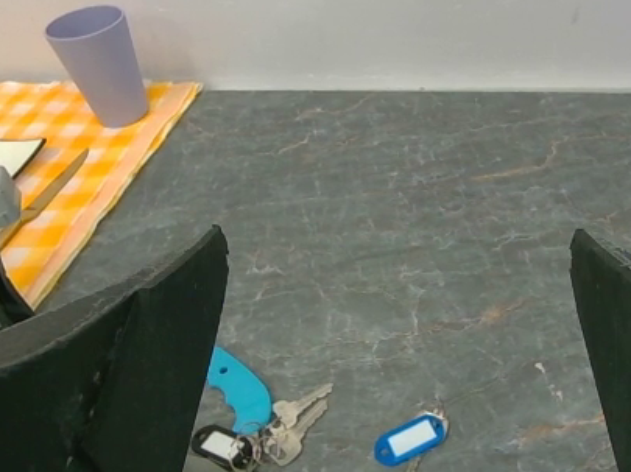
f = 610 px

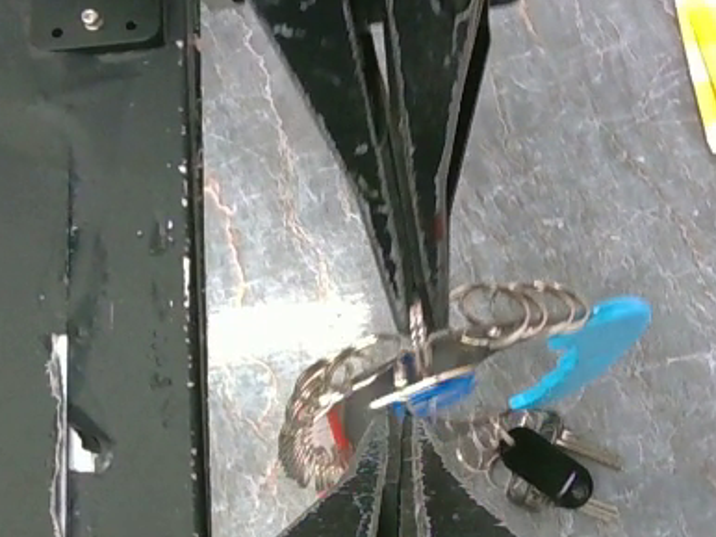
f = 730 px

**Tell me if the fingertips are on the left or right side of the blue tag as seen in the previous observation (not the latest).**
Left.

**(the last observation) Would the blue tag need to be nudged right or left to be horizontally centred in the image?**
Left.

